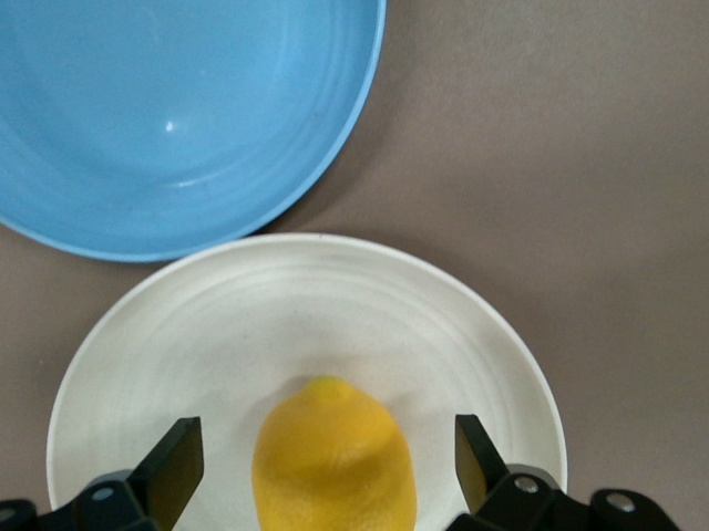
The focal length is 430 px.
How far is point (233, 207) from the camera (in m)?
0.175
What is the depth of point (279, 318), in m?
0.193
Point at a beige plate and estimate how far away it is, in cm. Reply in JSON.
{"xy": [299, 298], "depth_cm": 19.0}
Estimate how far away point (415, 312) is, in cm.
18.8
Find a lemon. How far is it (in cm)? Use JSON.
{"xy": [332, 459], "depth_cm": 15.8}
